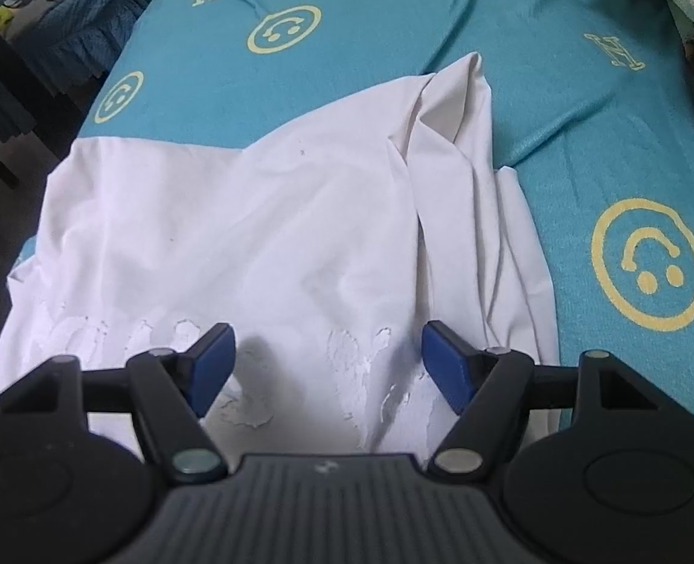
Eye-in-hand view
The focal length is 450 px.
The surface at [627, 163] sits twenty-three centimetres from the camera.
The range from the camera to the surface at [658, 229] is twenty centimetres.
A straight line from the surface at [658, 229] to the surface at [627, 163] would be five centimetres long.
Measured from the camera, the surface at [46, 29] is seventy-seven centimetres away.
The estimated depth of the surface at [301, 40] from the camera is thirty-six centimetres.
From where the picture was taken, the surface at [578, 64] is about twenty-seven centimetres away.
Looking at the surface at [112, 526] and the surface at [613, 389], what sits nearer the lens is the surface at [112, 526].
